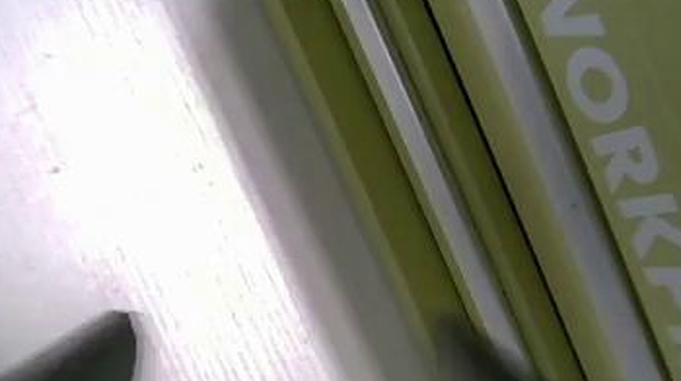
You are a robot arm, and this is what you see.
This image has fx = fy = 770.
By how much should the gripper move forward to bring its tips level with the yellow-green tool chest at <602, 16> (mm)?
56 millimeters
which way to nudge the arm for the yellow-green tool chest at <602, 16>, left or right
Right
